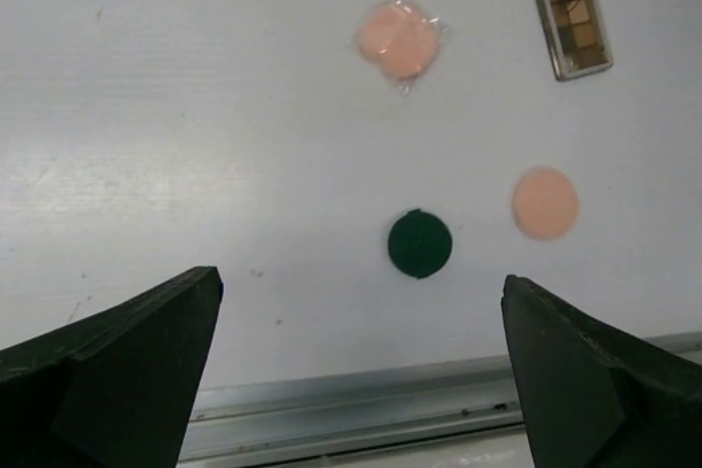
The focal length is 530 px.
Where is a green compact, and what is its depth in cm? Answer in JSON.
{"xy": [419, 243], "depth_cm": 41.6}
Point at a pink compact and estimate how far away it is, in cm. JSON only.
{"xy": [401, 40], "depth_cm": 40.4}
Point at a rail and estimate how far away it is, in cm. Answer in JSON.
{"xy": [419, 394], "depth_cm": 42.9}
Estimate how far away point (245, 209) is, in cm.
38.9
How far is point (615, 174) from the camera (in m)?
0.46
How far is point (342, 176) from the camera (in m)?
0.41
